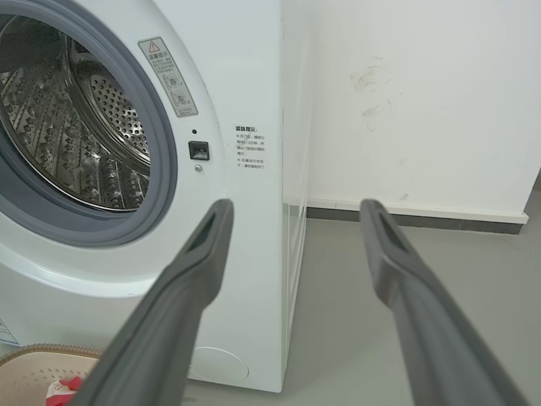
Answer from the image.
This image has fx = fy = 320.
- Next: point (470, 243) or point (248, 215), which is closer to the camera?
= point (248, 215)
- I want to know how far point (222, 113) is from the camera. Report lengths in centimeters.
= 32.5
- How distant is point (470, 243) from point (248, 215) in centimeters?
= 85.3
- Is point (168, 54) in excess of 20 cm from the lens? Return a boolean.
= True
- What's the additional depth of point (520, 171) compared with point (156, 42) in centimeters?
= 54.0
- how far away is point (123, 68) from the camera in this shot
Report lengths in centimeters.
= 33.9
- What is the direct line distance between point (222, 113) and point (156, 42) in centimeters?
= 9.6
